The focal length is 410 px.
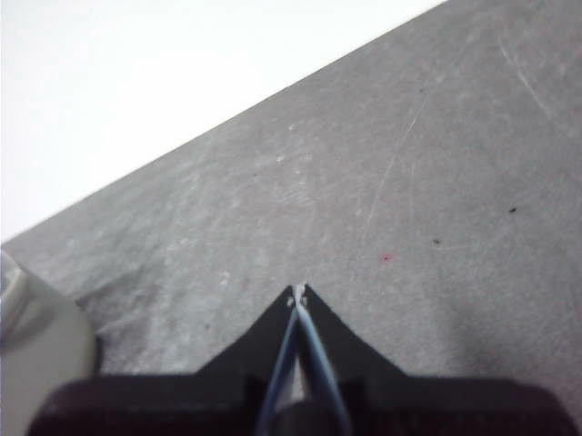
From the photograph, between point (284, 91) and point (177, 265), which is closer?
point (177, 265)

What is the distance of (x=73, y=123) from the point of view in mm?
781

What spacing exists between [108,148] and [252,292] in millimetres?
609

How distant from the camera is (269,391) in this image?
0.078 metres

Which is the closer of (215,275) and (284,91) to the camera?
(215,275)

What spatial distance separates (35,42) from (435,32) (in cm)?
64.9

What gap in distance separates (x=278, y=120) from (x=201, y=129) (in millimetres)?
226

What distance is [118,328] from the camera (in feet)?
1.344

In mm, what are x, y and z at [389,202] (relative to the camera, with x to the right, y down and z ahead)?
(77, -12, 344)

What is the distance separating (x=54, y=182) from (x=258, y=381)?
3.068 ft

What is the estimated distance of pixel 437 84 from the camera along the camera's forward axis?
460 millimetres

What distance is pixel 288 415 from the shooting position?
0.085 metres

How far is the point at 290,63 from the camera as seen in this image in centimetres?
72.8

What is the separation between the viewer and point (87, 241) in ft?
2.138

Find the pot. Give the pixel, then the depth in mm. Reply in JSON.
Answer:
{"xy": [36, 337], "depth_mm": 304}

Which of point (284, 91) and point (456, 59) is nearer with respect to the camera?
point (456, 59)

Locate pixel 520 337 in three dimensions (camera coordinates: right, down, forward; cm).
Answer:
(11.3, 6.2, 21.0)

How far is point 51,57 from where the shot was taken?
2.328 feet
